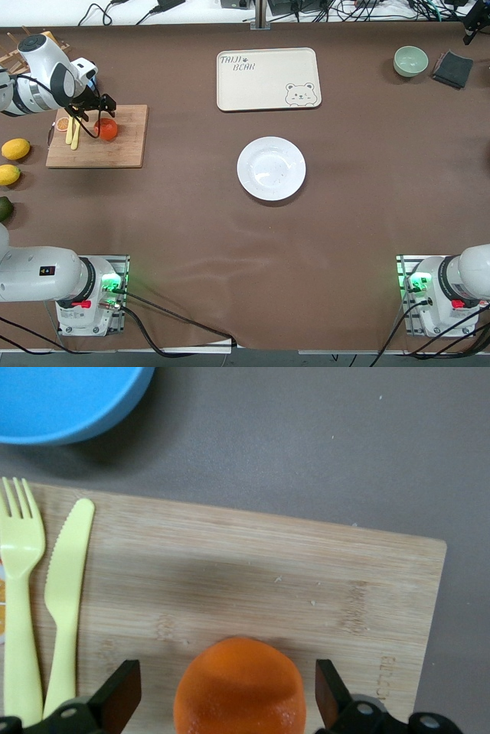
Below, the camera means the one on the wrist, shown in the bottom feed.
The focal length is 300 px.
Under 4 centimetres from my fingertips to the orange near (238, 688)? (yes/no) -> yes
